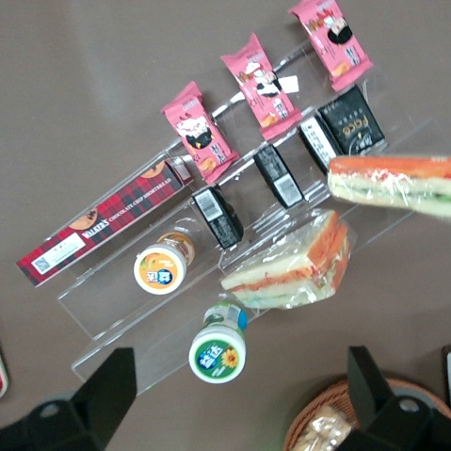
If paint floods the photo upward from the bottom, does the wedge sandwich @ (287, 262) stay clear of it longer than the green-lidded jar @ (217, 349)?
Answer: yes
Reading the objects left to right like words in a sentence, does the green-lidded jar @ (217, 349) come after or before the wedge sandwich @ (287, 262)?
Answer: before
